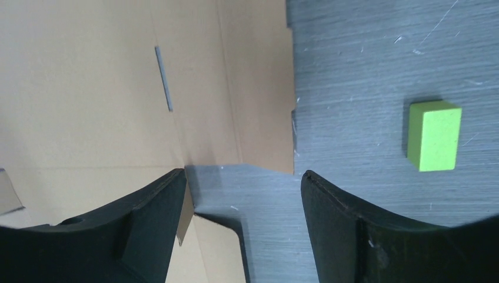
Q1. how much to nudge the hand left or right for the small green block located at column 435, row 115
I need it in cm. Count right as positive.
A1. 14.2

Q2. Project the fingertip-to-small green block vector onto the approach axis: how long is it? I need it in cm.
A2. 5.3

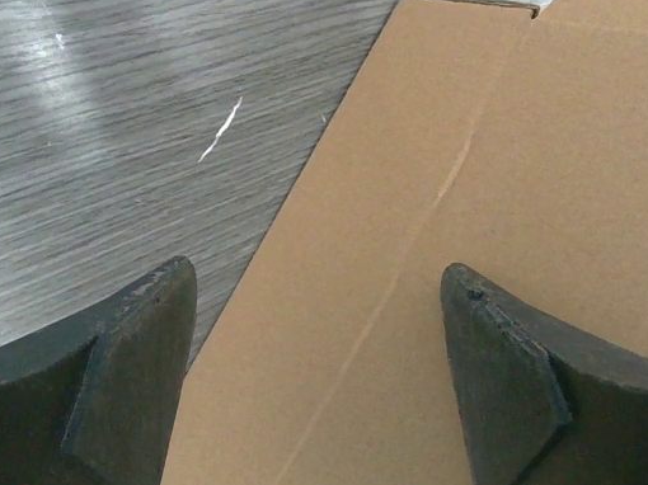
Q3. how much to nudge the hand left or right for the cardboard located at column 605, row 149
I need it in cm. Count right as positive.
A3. 7.1

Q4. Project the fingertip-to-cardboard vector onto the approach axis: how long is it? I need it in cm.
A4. 1.4

